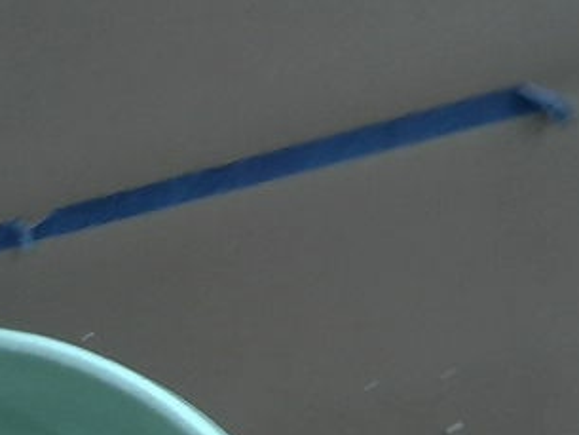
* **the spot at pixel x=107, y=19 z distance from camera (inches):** 11.9
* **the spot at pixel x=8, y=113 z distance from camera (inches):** 12.2
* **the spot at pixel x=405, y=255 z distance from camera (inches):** 11.1
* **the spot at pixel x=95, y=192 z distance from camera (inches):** 12.0
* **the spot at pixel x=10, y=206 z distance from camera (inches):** 12.2
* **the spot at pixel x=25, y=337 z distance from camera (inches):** 7.1
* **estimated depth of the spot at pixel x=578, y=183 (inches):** 10.7
